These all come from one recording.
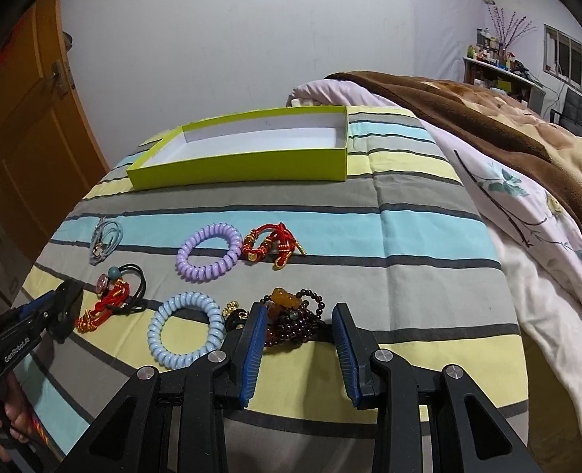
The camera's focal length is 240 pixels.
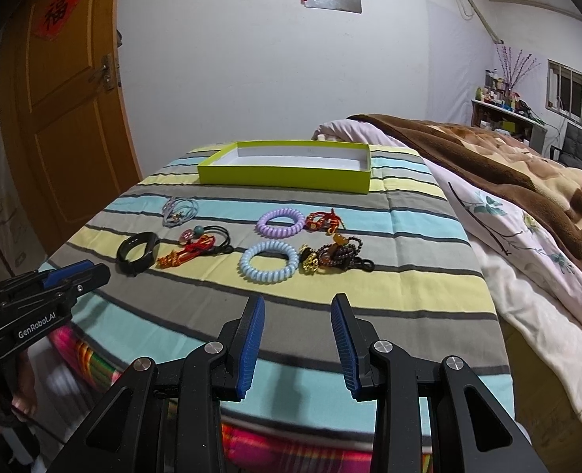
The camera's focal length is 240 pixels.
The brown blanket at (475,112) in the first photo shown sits 40.3 centimeters from the camera.
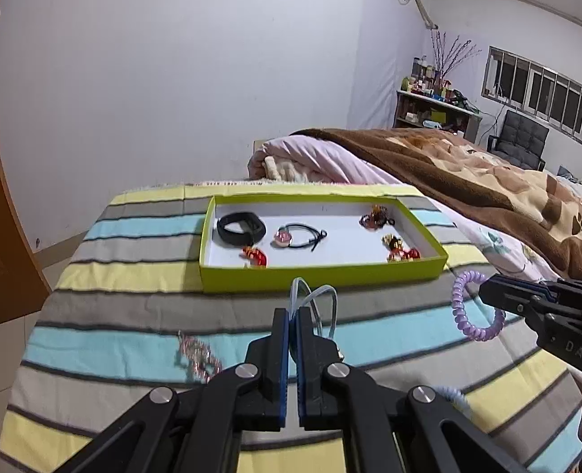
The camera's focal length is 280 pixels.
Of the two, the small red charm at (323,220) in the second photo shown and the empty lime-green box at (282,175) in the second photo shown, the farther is the empty lime-green box.
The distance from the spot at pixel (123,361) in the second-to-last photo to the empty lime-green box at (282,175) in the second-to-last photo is 30.1 centimeters.
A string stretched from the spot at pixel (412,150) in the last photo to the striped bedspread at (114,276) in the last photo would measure 85.3 centimeters.
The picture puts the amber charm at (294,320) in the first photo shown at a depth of 11.2 centimeters.
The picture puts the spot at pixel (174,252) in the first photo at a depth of 18.4 centimeters.
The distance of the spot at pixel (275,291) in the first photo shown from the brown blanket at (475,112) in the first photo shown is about 63.7 centimeters.
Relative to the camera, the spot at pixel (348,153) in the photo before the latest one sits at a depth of 43.7 centimeters.
